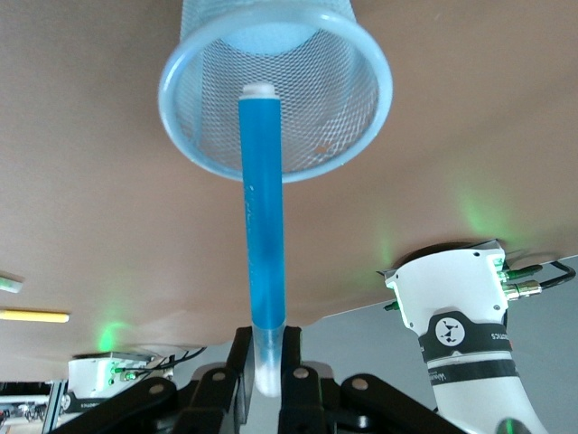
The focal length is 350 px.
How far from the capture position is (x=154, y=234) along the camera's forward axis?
416 millimetres

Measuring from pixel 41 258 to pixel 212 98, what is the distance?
0.407 metres

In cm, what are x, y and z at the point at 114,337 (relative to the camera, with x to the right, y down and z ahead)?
(-44.7, 30.1, 87.6)

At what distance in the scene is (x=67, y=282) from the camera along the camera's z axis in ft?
1.718

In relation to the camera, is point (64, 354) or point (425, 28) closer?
point (425, 28)

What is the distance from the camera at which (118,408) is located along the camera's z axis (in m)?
0.099

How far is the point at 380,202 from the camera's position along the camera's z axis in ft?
1.294

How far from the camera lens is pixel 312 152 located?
0.176 meters

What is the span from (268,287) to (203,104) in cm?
9.2

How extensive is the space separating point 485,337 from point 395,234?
0.178 meters

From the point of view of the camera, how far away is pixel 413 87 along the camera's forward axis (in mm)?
253

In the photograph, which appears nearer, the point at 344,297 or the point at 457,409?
the point at 457,409

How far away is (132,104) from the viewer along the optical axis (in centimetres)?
24.6

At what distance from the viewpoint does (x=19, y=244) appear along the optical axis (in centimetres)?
41.0

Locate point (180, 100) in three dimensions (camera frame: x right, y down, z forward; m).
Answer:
(-0.042, -0.045, 0.133)

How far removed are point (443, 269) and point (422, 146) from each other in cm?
25.4

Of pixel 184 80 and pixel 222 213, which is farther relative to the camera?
pixel 222 213

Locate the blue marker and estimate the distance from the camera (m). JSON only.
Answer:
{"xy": [262, 217], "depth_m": 0.133}
